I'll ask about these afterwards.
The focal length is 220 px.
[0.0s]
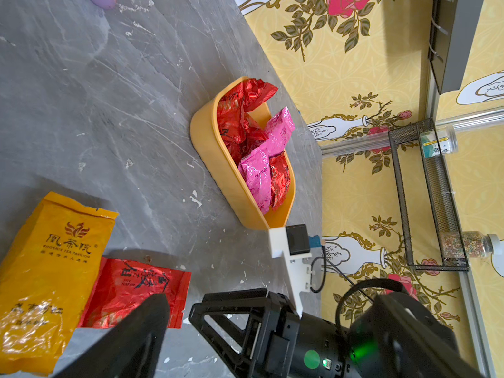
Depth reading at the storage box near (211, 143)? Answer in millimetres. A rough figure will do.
~295 mm

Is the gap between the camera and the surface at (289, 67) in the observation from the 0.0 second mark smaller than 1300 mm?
yes

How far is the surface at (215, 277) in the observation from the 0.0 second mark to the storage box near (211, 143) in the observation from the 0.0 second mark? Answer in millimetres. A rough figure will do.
~191 mm

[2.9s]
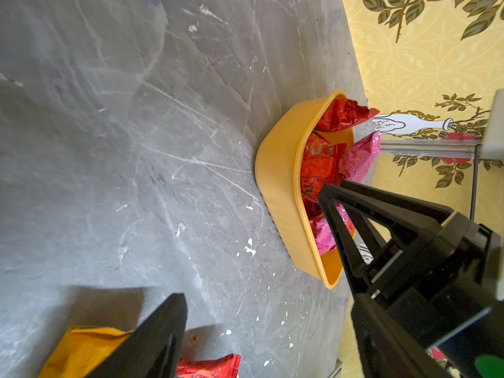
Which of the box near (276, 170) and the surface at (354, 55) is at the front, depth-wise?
the box near (276, 170)

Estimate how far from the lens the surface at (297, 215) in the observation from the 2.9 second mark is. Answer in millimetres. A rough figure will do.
~217 mm

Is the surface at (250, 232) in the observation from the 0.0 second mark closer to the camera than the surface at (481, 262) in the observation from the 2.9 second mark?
no

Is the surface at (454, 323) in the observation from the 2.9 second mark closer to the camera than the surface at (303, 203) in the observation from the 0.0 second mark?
yes

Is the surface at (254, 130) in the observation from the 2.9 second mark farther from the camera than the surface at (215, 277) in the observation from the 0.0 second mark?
no

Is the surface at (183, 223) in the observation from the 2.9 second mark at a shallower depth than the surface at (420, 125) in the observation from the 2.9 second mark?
yes

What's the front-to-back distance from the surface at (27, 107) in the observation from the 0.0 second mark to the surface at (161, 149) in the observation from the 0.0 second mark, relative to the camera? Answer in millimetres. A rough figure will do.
~96 mm

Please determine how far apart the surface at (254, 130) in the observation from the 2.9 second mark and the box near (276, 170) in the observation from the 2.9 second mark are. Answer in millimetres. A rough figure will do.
~55 mm

